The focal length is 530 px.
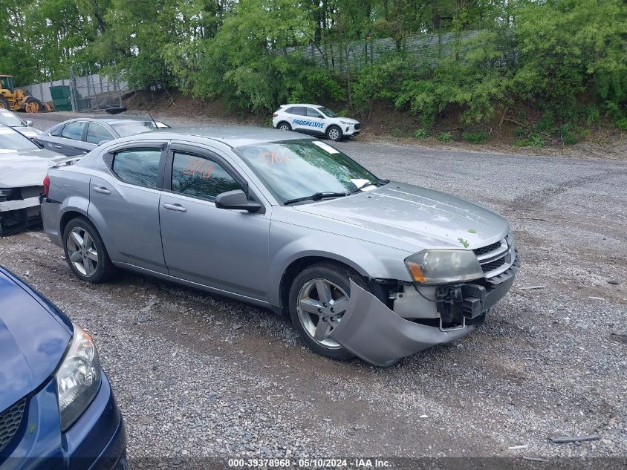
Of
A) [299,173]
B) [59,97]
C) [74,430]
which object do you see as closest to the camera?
[74,430]

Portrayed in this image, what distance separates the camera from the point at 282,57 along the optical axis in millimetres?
25577

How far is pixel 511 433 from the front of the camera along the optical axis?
3.16m

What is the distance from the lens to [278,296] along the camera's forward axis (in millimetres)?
4129

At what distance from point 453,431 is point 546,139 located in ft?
62.0

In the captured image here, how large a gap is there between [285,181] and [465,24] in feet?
70.1

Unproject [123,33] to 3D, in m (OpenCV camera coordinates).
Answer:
(-12.38, -13.18, 34.40)

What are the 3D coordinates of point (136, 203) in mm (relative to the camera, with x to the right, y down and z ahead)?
(-1649, -297, 4909)

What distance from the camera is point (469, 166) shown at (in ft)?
48.5

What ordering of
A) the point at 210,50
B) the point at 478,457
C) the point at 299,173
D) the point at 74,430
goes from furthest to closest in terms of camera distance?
1. the point at 210,50
2. the point at 299,173
3. the point at 478,457
4. the point at 74,430

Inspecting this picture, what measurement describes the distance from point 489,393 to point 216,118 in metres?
29.4

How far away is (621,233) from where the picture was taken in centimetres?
764

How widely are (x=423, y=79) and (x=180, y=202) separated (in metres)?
20.9

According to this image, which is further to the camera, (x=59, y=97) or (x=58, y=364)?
(x=59, y=97)

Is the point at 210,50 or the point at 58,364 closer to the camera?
the point at 58,364

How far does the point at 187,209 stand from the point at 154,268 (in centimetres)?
77

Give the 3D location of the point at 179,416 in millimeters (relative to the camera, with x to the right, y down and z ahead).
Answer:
(-844, 1145, 3320)

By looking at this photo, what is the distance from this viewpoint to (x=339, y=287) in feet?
12.3

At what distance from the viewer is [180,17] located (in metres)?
32.1

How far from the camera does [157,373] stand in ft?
12.6

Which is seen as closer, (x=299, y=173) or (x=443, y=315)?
(x=443, y=315)

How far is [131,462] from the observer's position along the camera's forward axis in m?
2.93

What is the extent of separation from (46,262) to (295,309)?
12.7ft
